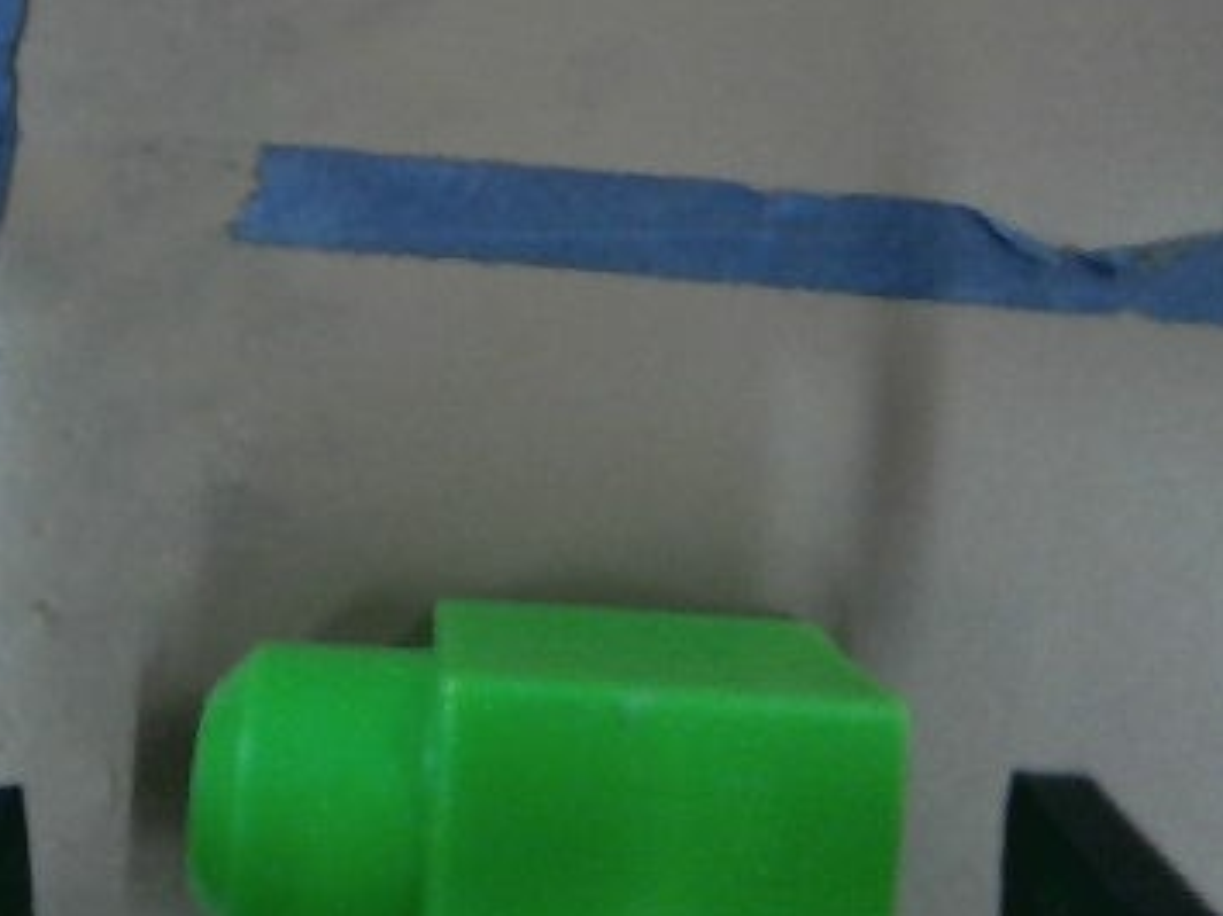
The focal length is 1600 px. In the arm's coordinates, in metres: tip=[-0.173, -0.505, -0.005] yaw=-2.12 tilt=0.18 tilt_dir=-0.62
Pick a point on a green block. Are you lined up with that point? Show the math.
Green block: at (614, 828)
Going straight down, the gripper lands at: (507, 817)
Error right in the picture ≈ 0.006 m
Error up in the picture ≈ 0.009 m
Picture right, in the arm's axes = (cos(yaw), sin(yaw)) = (cos(-2.12), sin(-2.12)) = (-0.522, -0.853)
Picture up, in the arm's axes = (-sin(yaw), cos(yaw)) = (0.853, -0.522)
Move = error right × picture right + error up × picture up = 0.006 × (-0.522, -0.853) + 0.009 × (0.853, -0.522) = (0.005, -0.010) m
Goal = tip + move = (-0.173, -0.505) + (0.005, -0.010) = (-0.168, -0.515) m
Distance to move = √(0.005² + (-0.010)²) = 0.011 m
Lined up (within 0.02 m)? 0.011 < 0.02, so yes
